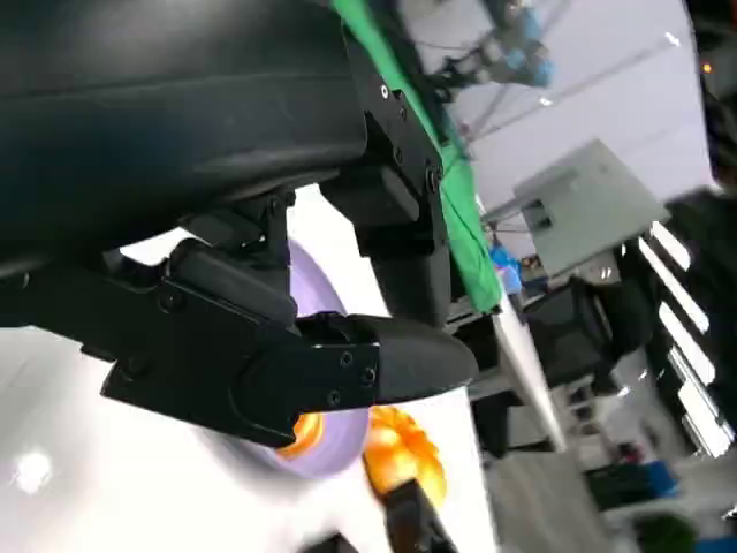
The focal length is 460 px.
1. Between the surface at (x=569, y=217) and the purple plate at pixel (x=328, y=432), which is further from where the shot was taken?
The surface at (x=569, y=217)
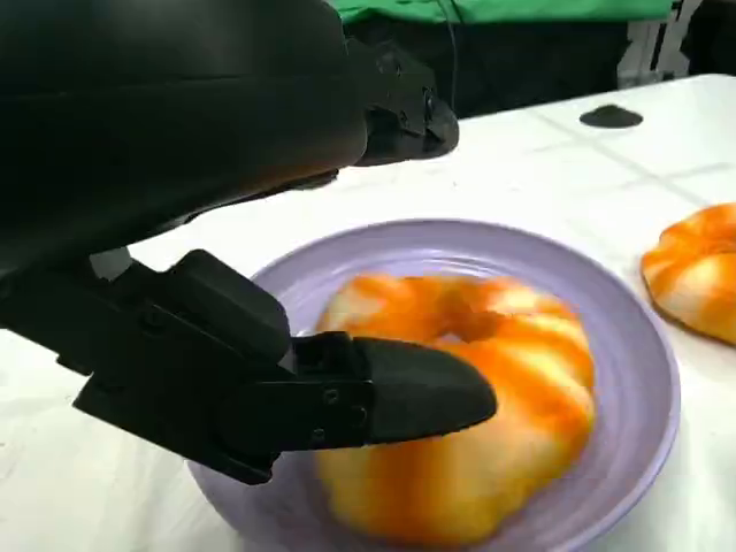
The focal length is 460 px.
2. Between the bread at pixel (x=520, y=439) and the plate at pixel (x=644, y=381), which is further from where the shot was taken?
The plate
